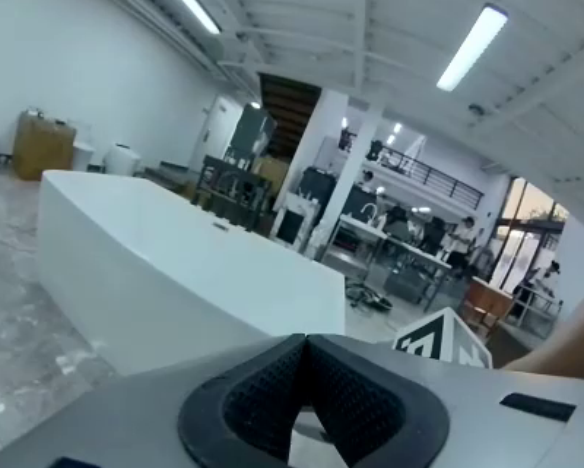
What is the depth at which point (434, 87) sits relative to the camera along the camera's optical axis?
7.540 feet

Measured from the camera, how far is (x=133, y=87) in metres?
2.848

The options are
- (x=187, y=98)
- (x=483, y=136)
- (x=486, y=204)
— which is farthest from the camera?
(x=486, y=204)

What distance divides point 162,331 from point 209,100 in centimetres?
561.0

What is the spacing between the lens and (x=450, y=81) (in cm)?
166.4

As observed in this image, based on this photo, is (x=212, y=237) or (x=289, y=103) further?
(x=289, y=103)

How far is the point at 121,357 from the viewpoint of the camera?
644mm

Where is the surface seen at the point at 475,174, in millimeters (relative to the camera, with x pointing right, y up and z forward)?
(5242, 1665, 5079)

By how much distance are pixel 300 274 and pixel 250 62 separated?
13.656 feet

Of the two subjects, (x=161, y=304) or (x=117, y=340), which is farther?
(x=117, y=340)

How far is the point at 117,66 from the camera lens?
94.21 inches

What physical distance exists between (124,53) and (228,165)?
8.407 ft

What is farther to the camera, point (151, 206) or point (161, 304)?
point (151, 206)

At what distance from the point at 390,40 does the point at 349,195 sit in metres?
2.186

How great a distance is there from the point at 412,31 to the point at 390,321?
311.7cm

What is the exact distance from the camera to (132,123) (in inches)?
125.76

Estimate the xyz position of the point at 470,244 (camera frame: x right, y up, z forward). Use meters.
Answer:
(4.018, -0.280, 4.145)

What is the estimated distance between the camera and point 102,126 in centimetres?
272.0

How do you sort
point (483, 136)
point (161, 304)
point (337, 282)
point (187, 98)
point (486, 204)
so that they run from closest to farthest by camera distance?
point (161, 304) < point (337, 282) < point (483, 136) < point (187, 98) < point (486, 204)

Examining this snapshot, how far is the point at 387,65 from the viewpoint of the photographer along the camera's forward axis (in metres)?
2.348

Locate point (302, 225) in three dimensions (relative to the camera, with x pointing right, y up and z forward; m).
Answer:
(0.148, 0.108, 2.969)

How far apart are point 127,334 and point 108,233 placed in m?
0.336

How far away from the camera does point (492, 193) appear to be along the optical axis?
4.991m
